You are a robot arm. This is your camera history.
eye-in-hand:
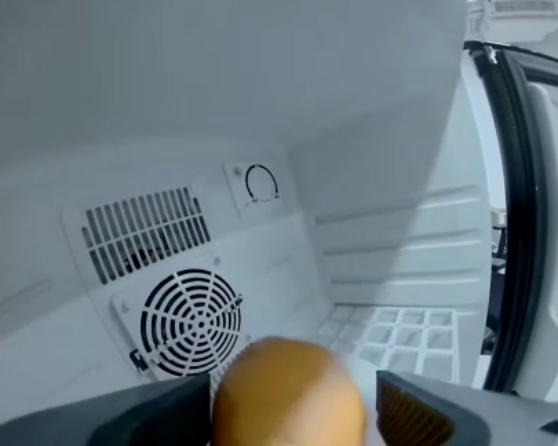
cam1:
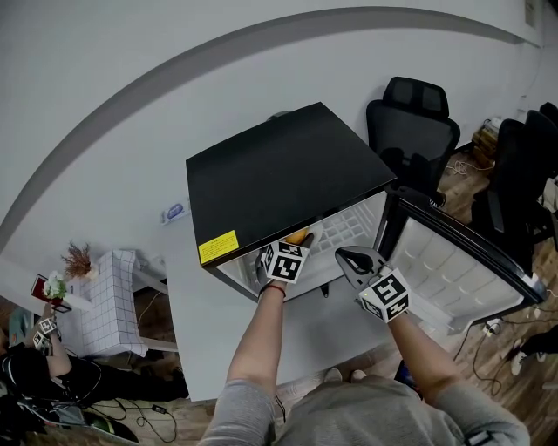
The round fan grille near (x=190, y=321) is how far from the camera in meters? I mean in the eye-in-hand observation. 0.133 m.
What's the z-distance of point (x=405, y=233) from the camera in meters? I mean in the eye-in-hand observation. 0.195 m.
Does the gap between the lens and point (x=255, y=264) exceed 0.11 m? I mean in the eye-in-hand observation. Yes.
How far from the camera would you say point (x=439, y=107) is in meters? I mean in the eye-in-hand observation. 0.153 m.
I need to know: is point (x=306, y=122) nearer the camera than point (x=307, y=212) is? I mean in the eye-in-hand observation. Yes.
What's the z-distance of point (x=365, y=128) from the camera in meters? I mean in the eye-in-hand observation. 0.198 m.
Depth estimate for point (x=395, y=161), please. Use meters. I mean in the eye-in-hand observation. 0.188 m.
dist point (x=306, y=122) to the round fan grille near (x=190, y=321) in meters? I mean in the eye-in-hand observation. 0.201 m.
